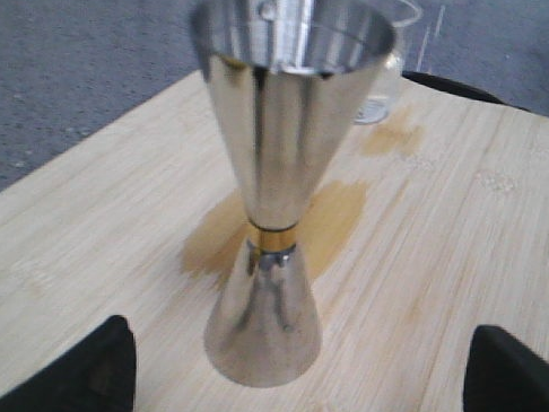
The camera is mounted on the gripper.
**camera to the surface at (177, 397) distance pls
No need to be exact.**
18 centimetres

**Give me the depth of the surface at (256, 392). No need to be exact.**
18 centimetres

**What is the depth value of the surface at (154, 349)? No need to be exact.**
19 centimetres

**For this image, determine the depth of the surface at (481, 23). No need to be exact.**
49 centimetres

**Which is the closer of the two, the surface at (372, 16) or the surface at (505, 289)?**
the surface at (372, 16)

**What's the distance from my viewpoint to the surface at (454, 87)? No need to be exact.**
37 centimetres

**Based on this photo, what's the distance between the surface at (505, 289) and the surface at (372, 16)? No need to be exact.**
14 centimetres

